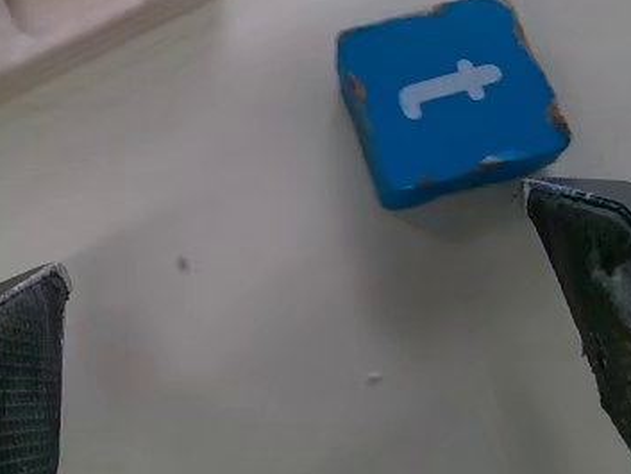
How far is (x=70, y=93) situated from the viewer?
125 millimetres

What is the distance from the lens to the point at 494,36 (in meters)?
0.118

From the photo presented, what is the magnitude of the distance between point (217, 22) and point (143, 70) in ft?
0.055

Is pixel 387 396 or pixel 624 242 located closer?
pixel 624 242

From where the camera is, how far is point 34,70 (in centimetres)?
12.1

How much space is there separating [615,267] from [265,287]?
53mm

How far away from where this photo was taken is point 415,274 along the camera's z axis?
11.8cm

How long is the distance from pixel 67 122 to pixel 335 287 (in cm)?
5.6

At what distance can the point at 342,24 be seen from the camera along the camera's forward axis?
13.1cm

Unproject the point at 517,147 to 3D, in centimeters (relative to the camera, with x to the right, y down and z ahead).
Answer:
(3.1, -1.4, 11.2)

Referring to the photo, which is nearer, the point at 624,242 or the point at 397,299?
the point at 624,242

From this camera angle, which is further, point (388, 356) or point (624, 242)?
point (388, 356)

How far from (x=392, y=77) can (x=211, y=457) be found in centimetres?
6.5

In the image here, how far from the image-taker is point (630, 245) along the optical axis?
0.079 meters

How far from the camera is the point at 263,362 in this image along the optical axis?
0.111 metres

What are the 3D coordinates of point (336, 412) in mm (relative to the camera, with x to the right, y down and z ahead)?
(3, 27, 109)

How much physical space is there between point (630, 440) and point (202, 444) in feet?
0.186

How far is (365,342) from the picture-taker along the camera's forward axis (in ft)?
0.373

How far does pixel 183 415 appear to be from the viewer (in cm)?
10.7

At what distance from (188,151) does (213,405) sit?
1.74 inches

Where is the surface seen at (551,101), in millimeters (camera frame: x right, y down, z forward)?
(37, -21, 115)
